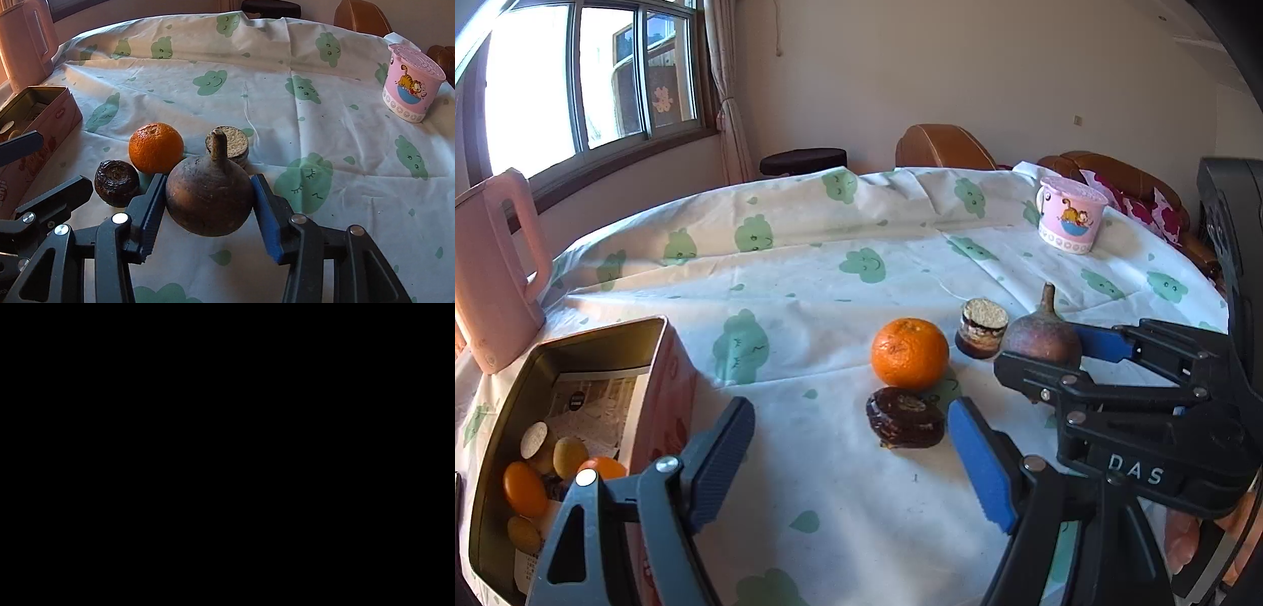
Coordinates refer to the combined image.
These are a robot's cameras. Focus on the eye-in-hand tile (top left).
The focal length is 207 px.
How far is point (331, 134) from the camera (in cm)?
18.4
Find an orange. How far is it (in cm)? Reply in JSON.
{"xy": [156, 148], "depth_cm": 15.3}
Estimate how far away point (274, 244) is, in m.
0.068
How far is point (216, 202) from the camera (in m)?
0.091
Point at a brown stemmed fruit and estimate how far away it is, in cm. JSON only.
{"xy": [210, 196], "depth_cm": 9.1}
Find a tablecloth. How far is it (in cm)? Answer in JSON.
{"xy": [272, 81], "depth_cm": 26.6}
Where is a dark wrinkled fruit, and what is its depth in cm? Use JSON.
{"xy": [116, 183], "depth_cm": 13.9}
